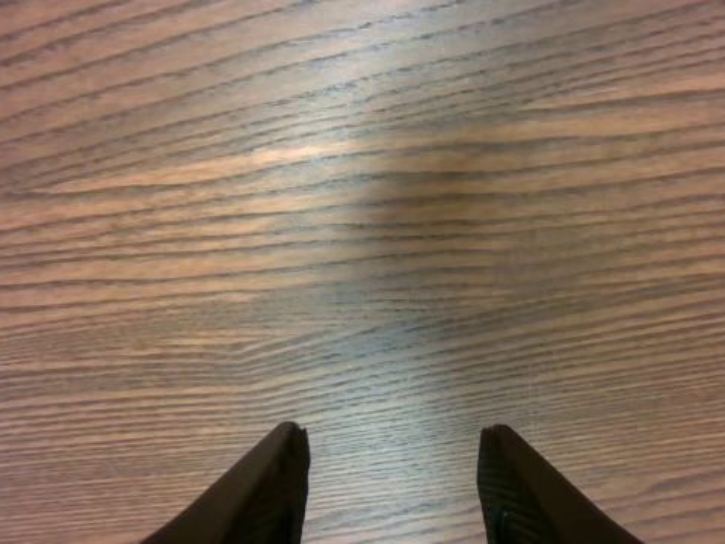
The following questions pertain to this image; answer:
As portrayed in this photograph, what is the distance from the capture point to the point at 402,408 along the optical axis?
0.205 meters

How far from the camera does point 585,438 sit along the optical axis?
0.664 feet

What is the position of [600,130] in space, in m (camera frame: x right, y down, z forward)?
(0.083, -0.049, 0.164)

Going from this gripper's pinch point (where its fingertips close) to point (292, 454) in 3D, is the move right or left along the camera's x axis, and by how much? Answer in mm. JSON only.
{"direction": "left", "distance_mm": 18}

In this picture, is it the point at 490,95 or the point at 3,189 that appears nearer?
the point at 490,95

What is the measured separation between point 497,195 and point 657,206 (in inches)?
2.29

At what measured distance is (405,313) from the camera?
19.2 cm

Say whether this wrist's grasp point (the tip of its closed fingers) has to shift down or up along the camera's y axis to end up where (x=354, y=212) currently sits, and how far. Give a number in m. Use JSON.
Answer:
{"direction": "up", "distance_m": 0.056}

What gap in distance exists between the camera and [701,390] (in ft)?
0.626

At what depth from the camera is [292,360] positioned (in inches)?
7.97

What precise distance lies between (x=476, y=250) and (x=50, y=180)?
16.0 centimetres

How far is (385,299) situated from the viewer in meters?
0.191

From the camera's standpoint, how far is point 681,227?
172 millimetres

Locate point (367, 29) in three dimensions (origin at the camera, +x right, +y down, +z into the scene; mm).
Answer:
(2, -80, 161)

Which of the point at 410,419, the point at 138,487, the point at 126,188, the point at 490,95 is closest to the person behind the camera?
the point at 490,95

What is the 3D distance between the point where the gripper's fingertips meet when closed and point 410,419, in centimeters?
11.6

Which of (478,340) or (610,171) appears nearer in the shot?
(610,171)

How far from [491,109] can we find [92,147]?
143 mm

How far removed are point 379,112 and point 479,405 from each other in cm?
12.3

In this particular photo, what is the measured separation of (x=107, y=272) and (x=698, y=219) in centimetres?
22.4

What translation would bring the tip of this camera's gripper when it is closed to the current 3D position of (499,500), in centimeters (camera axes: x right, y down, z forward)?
(1.7, 0.4, -1.4)

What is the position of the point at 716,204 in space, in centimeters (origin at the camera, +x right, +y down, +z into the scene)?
(12.8, -2.4, 16.8)

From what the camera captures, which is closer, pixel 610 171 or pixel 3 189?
pixel 610 171

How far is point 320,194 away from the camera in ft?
0.591

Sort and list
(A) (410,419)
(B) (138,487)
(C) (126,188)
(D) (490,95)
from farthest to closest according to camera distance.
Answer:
1. (B) (138,487)
2. (A) (410,419)
3. (C) (126,188)
4. (D) (490,95)

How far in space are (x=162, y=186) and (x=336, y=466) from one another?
13.7 cm

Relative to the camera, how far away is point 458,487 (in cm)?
21.6
